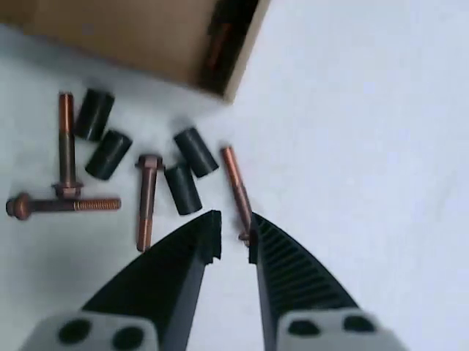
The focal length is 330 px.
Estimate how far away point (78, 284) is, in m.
0.251
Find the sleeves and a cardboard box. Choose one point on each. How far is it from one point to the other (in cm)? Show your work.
Sleeves: pixel (182, 188), depth ≈ 22.0 cm
Cardboard box: pixel (110, 36), depth ≈ 21.7 cm
Difference across the image ≈ 11.0 cm
Depth difference = 22.0 − 21.7 = 0.3 cm
Total distance = √(difference across the image² + depth difference²) = √(11.0² + 0.3²) = 11.0 cm
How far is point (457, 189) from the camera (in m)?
0.233
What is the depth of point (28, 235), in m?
0.244
